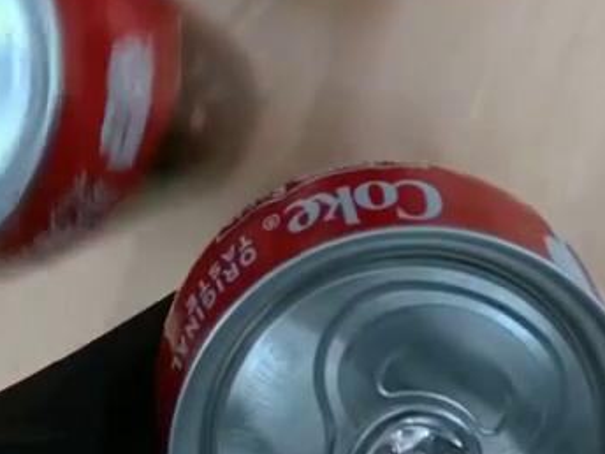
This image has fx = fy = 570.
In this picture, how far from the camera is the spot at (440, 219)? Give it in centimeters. 6.8 centimeters
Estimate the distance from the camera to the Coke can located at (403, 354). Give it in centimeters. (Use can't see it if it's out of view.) 7.0 centimeters
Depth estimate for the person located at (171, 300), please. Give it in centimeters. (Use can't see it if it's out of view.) can't see it
